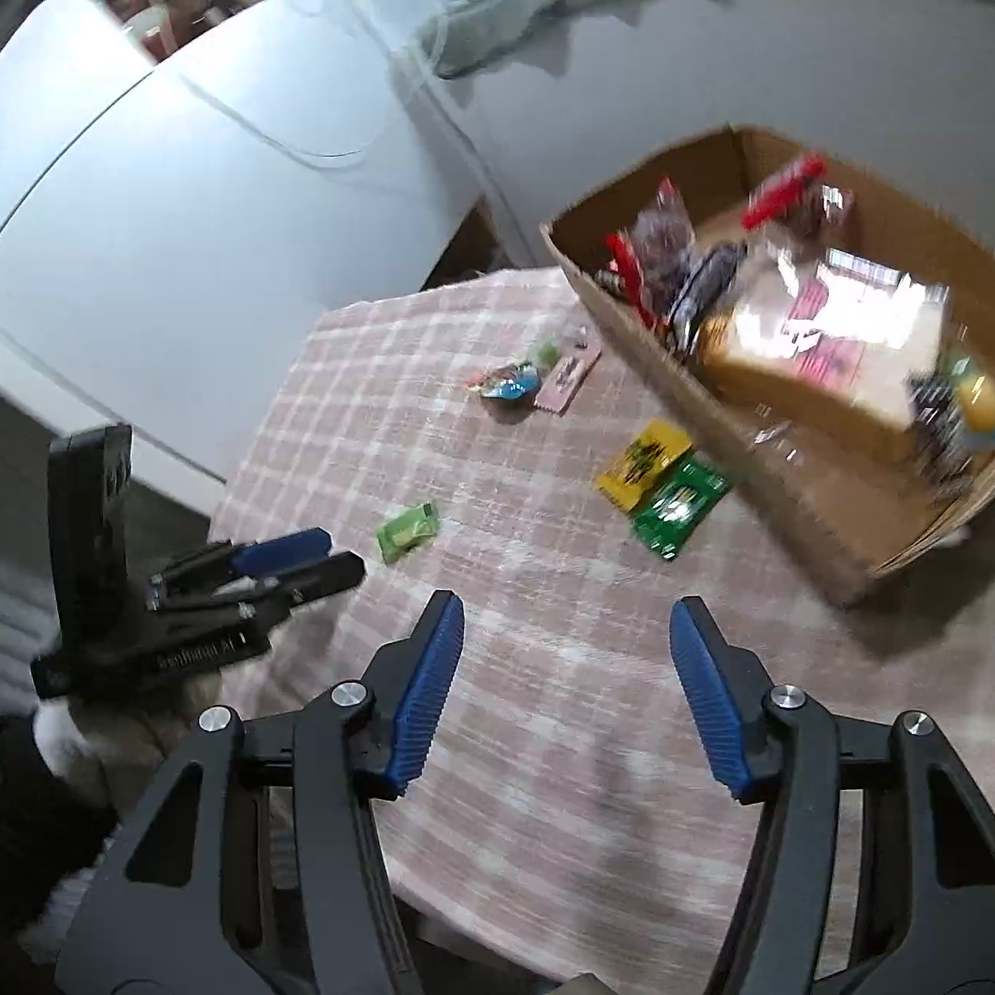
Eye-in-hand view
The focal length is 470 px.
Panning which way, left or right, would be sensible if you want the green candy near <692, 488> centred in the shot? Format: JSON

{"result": "right"}

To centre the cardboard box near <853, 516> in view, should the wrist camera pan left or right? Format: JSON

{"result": "right"}

